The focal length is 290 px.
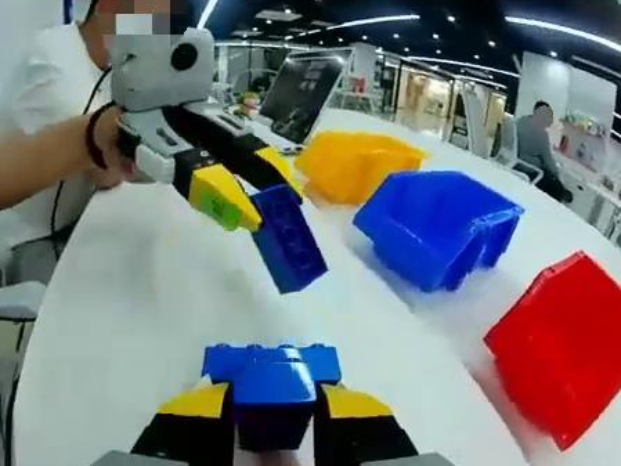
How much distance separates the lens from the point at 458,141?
187.13 inches

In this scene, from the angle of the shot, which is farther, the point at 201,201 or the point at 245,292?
the point at 245,292

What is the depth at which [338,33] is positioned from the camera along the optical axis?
5.065m

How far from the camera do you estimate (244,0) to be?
3761 mm

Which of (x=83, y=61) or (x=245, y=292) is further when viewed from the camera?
(x=83, y=61)

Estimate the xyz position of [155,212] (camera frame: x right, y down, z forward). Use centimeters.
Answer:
(-19.4, -2.8, 33.1)

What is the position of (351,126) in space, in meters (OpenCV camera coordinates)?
(0.162, -0.396, 1.035)

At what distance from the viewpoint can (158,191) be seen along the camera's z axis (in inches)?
15.23

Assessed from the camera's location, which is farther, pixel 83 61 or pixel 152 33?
pixel 83 61

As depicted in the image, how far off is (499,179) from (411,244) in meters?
0.689

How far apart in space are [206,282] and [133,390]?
11.4 cm

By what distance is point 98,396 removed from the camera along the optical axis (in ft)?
0.407

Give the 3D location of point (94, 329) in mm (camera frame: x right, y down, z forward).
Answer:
(-161, 72, 167)

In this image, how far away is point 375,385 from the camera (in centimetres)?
16.8

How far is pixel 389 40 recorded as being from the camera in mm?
4948

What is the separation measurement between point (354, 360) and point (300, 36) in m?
6.619

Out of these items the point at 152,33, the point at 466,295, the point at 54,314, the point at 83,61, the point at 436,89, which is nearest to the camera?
the point at 152,33

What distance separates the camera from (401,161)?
394mm

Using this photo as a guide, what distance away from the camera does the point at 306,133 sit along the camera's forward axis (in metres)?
0.581

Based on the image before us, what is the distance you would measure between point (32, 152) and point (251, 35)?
6.391 meters

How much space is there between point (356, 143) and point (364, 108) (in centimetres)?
559.0

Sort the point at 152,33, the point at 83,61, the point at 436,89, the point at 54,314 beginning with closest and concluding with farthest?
the point at 152,33 → the point at 54,314 → the point at 83,61 → the point at 436,89

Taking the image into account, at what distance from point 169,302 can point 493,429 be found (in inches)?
10.29
